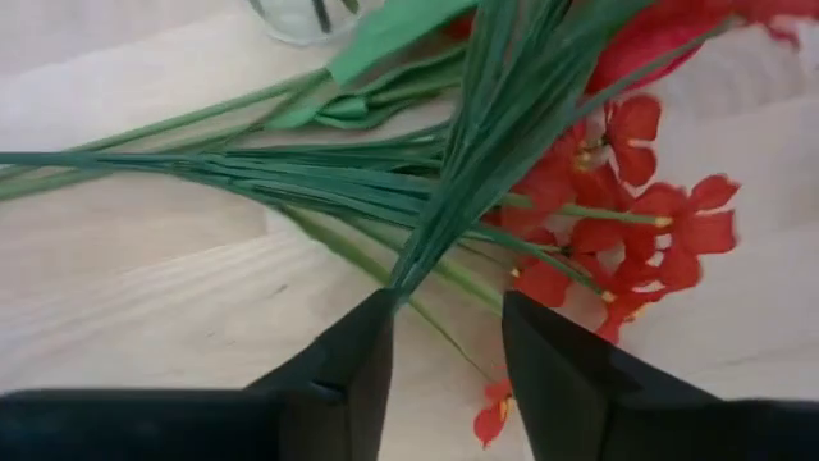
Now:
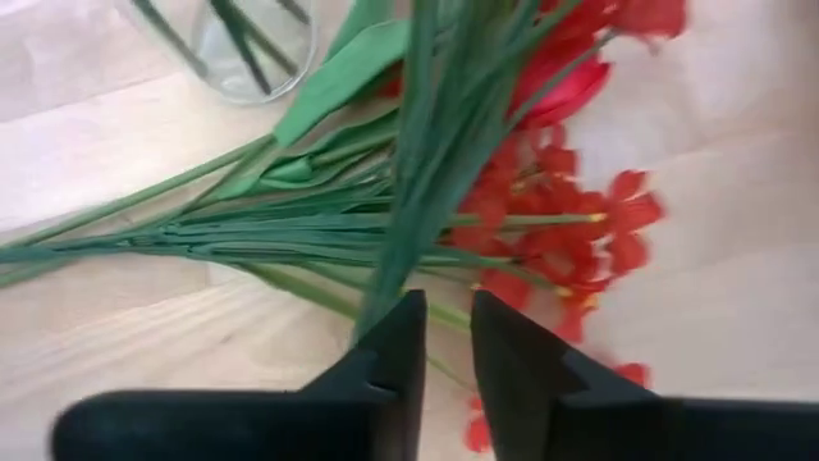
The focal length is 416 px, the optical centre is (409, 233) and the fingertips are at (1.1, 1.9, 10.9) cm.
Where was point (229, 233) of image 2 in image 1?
[273, 173]
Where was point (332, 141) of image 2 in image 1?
[392, 80]
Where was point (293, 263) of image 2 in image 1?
[333, 214]
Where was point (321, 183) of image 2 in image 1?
[375, 125]
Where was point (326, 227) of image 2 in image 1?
[373, 183]
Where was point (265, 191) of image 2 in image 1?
[315, 127]
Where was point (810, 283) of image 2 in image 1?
out of view
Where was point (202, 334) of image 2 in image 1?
[256, 283]
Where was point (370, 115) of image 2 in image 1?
[435, 55]
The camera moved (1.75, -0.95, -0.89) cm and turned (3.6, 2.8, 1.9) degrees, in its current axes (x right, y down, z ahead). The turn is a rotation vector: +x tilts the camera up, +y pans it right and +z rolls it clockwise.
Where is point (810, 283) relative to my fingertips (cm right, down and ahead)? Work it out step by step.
Match in image 1: out of view, so can't triangulate
Depth by eye ≈ 17.2 cm
Right of the camera ≈ 16.8 cm
Down from the camera ≈ 2.1 cm
From the fingertips = (right, down, depth) - fingertips = (16.8, 2.1, 17.2) - (1.1, 1.9, 10.9) = (15.7, 0.2, 6.3) cm
Between the fingers? no
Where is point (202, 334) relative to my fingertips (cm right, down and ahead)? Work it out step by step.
Match in image 1: (256, 283)
Lens distortion: small
With the camera's turn undone = (256, 283) rotated by (-3.6, -2.8, -1.9) degrees = (233, 317)
Parallax in x = 233 - 202 = 31 px
Pixels from centre = 233 - 409 = -176 px
Depth = (focal length × move right - pixels from centre × move ahead) / parallax = (416 × 1.75 - (-176) × (-0.89)) / 31 = (728 - 156.64) / 31 = 571.36 / 31 = 18.4 cm
Right of the camera = (x - centre x) × depth / focal length = (202 - 409) × 18.4 / 416 = -9.2 cm
Down from the camera = (y - centre y) × depth / focal length = (334 - 233) × 18.4 / 416 = 4.5 cm
From the fingertips = (right, down, depth) - fingertips = (-9.2, 4.5, 18.4) - (1.1, 1.9, 10.9) = (-10.3, 2.6, 7.5) cm
Between the fingers? no
